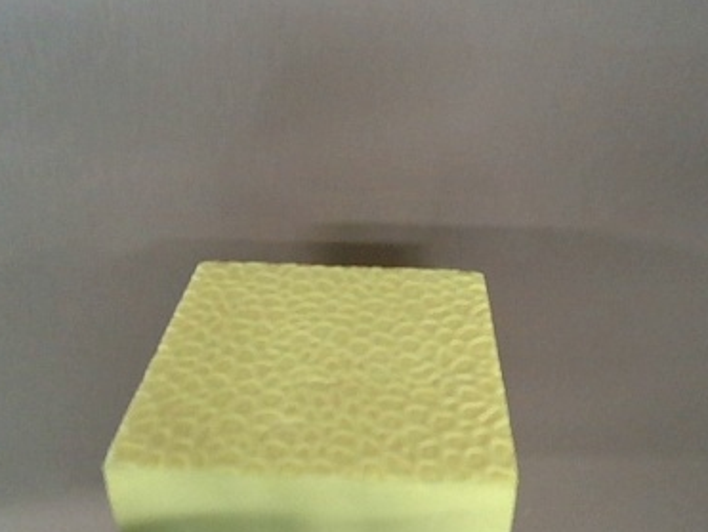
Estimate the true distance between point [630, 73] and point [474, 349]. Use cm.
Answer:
7.6 cm
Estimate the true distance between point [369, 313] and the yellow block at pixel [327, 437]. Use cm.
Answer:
3.2 cm
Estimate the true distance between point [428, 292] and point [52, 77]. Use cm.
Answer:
9.6 cm
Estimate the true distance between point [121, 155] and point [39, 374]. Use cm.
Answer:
7.1 cm
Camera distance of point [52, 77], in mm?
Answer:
165 mm
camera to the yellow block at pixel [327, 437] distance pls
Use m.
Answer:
0.111 m
